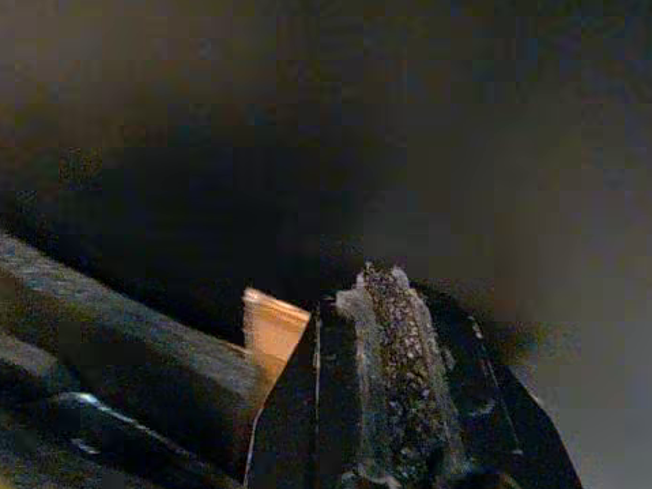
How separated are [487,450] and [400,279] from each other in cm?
3.4

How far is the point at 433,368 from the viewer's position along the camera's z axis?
73 mm

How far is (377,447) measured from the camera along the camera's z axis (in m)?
0.063

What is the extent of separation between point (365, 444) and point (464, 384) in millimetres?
16

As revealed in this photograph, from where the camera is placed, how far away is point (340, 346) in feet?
0.251

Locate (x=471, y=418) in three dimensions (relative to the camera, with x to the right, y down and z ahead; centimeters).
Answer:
(1.8, 2.1, 6.7)

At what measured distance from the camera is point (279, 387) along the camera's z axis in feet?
0.240

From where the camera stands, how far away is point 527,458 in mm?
64

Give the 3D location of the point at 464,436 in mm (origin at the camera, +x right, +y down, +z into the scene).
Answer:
(16, 22, 64)

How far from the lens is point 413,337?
3.07 inches

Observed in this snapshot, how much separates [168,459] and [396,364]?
398 millimetres

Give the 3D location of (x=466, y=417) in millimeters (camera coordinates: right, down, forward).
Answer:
(17, 21, 67)

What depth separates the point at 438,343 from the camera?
3.02 inches

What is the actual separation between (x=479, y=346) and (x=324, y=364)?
2.2cm

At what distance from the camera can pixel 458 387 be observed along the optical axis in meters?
0.070

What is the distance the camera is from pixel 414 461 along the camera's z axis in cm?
6.3
